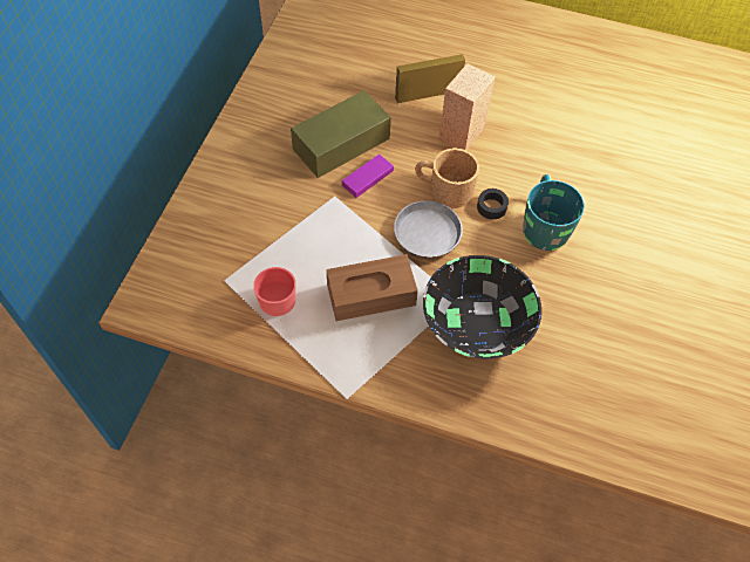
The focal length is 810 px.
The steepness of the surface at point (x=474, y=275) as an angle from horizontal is 56 degrees.
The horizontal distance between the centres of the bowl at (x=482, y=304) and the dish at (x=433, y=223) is 17 centimeters.
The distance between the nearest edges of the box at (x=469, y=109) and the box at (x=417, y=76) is 5 centimeters.
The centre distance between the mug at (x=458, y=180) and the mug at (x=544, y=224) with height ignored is 16 centimeters.
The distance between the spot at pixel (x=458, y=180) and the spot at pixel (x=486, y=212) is 8 centimeters.
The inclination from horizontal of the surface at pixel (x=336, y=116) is 0 degrees.
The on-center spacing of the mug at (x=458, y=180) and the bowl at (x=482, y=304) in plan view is 25 centimeters.
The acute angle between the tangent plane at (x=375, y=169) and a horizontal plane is 1 degree.
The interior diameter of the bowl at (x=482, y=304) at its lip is 16 centimeters.
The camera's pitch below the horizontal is 59 degrees.
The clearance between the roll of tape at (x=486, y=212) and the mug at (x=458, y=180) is 1 centimeter.
